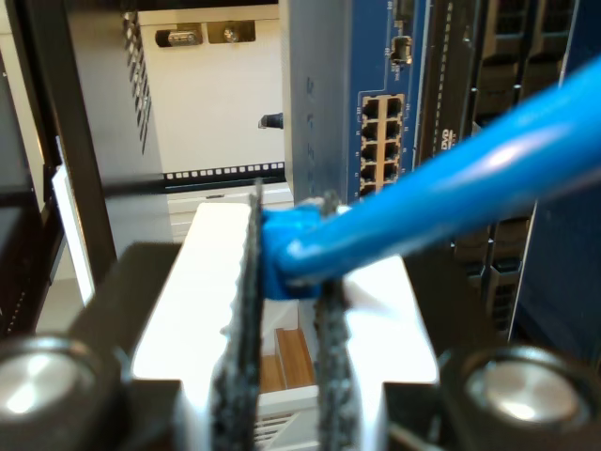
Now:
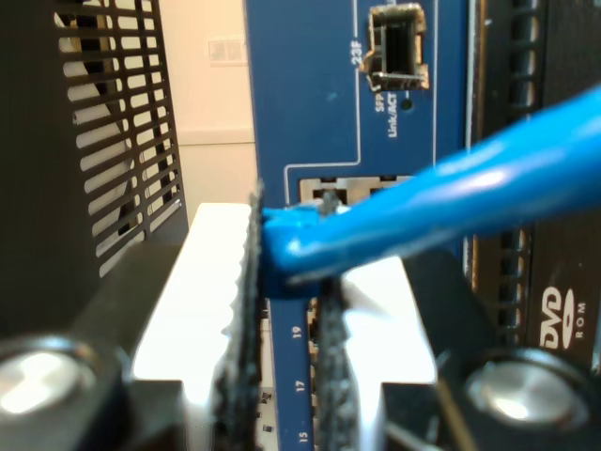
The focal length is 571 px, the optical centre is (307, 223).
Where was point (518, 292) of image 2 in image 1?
[436, 132]
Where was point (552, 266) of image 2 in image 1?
[447, 122]
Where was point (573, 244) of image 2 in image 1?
[453, 114]
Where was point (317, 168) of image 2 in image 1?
[369, 92]
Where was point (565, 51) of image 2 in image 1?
[453, 53]
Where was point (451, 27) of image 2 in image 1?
[417, 43]
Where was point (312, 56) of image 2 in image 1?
[371, 53]
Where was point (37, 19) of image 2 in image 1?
out of view
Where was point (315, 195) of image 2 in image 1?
[367, 102]
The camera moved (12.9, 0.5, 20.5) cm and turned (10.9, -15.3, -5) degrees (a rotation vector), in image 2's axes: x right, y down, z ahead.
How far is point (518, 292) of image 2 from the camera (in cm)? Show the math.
Match in image 1: (436, 132)
Lens distortion: small
With the camera's turn undone = (436, 132) rotated by (-10.9, 15.3, 5) degrees = (612, 258)
Parallax in x = 612 - 518 = 94 px
Pixels from centre = 612 - 307 = 305 px
Depth = (focal length × move right - pixels from centre × move ahead) / parallax = (571 × 12.9 - 305 × 20.5) / 94 = (7365.9 - 6252.5) / 94 = 1113.4 / 94 = 11.8 cm
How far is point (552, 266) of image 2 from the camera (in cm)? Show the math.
Match in image 1: (447, 122)
Lens distortion: small
With the camera's turn undone = (447, 122) rotated by (-10.9, 15.3, 5) degrees = (626, 248)
Parallax in x = 626 - 552 = 74 px
Pixels from centre = 626 - 307 = 319 px
Depth = (focal length × move right - pixels from centre × move ahead) / parallax = (571 × 12.9 - 319 × 20.5) / 74 = (7365.9 - 6539.5) / 74 = 826.4 / 74 = 11.2 cm
